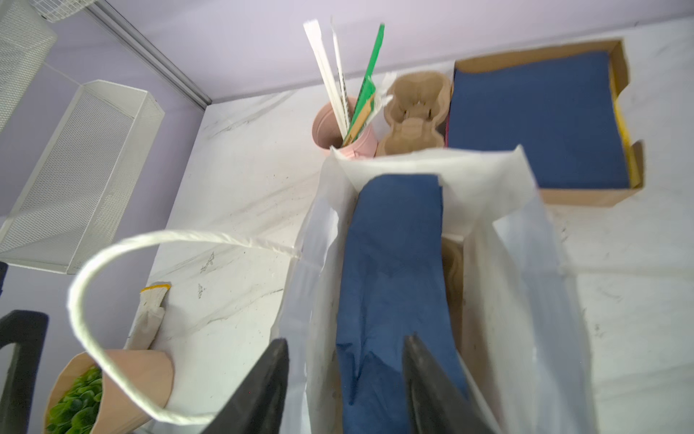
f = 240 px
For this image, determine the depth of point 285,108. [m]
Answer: 0.590 m
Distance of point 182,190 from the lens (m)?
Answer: 0.627 m
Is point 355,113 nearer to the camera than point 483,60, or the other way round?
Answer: Point 355,113
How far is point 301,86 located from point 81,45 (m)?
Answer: 0.440 m
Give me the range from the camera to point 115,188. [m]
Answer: 0.426 m
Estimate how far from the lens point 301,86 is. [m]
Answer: 0.615 m
